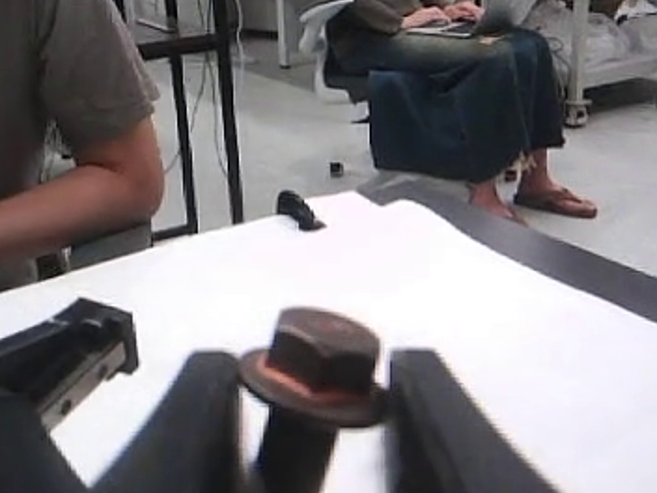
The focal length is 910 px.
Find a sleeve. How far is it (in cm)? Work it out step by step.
Pixel: (96, 86)
Edge pixels: (39, 53), (118, 14)
Size in pixels = sqrt((118 - 39)^2 + (53 - 14)^2) = 88 px
Actual size ≈ 7.6 cm
Distance from the camera = focal length * actual size / size in pixels = 910 * 7.6 / 88 = 78.6 cm
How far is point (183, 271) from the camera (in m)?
0.745
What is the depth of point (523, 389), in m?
0.563
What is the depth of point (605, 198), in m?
2.911
